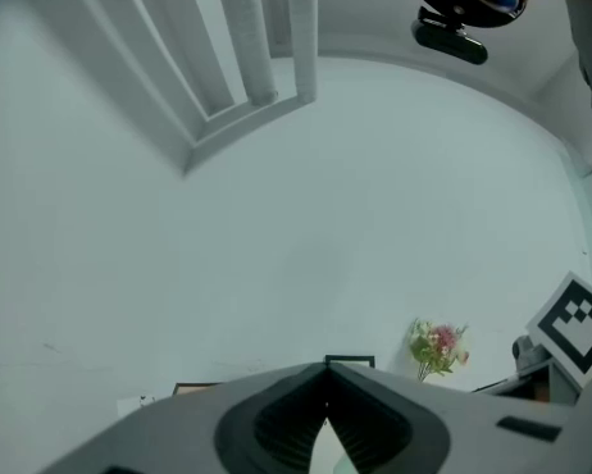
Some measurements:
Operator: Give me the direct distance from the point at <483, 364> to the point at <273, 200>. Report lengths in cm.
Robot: 96.9cm
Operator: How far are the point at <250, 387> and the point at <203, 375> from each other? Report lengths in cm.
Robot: 67.1cm
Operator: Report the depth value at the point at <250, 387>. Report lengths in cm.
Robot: 6.9cm
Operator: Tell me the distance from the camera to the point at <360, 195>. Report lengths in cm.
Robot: 65.7cm
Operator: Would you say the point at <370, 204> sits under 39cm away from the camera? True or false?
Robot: false
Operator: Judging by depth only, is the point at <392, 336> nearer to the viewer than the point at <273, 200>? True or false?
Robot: true
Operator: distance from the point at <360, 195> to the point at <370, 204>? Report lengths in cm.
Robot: 4.9cm
